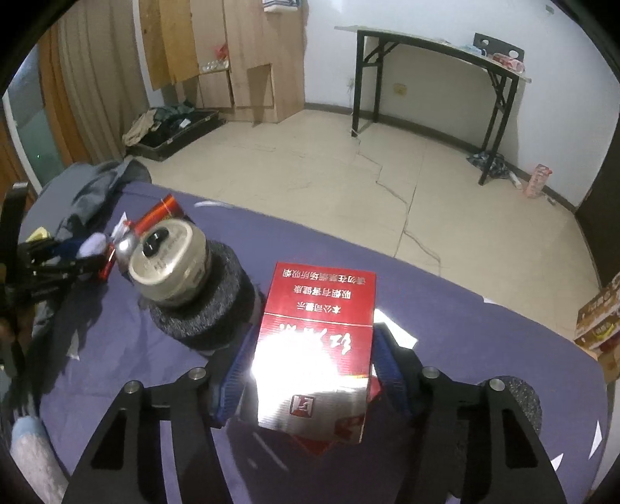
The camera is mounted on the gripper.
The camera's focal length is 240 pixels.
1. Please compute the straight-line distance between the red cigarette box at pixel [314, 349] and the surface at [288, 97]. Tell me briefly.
Looks like 183.9 cm.
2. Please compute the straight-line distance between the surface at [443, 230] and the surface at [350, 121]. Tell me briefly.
Looks like 111.0 cm.
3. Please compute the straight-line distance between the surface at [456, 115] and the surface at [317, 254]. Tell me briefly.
Looks like 169.4 cm.
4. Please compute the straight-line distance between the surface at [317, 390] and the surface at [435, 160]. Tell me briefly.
Looks like 147.6 cm.
